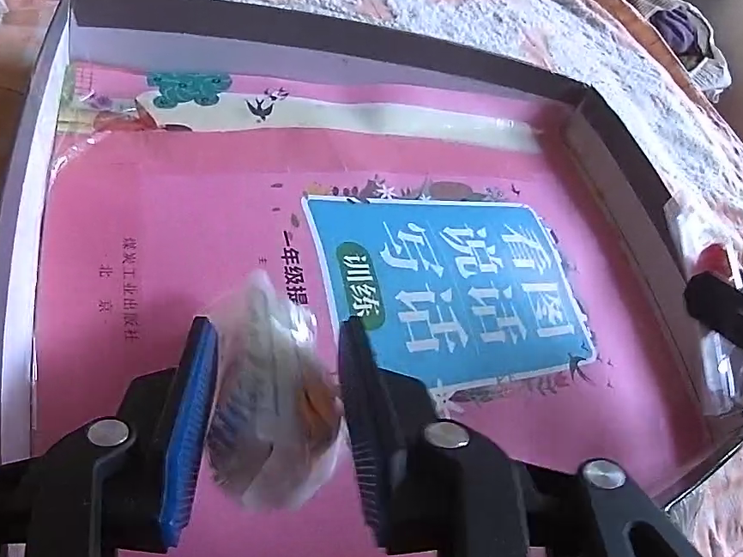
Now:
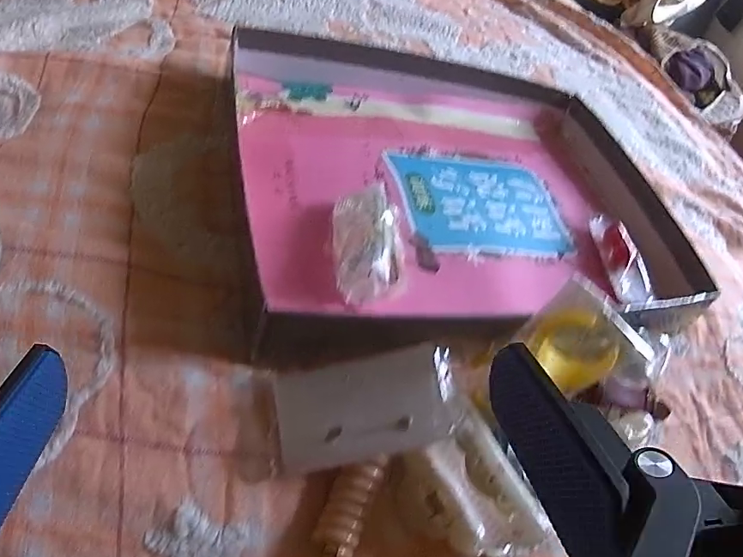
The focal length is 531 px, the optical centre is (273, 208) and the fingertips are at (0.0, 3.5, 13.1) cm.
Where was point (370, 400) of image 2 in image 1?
out of view
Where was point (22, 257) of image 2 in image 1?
out of view
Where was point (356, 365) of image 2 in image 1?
out of view
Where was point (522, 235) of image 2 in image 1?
[522, 341]
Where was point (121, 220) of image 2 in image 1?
out of view
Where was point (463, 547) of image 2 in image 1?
out of view
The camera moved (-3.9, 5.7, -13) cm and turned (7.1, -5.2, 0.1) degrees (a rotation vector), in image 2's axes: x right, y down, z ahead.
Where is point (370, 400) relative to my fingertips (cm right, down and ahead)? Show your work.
In image 1: out of view, so can't triangulate
Estimated depth: about 18.4 cm
Right of the camera: about 3.6 cm
Down from the camera: about 7.1 cm
Offset = (right, down, depth) - fingertips = (3.6, 7.1, 18.4) - (0.0, 3.5, 13.1) = (3.6, 3.6, 5.3) cm
Would the fingertips close on that exact spot? no
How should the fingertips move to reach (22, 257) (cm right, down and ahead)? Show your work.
In image 1: out of view, so can't triangulate
Estimated depth: about 21.6 cm
Right of the camera: about -11.2 cm
Down from the camera: about 2.2 cm
Offset = (right, down, depth) - fingertips = (-11.2, 2.2, 21.6) - (0.0, 3.5, 13.1) = (-11.2, -1.3, 8.5) cm
Would the fingertips close on that exact spot? no
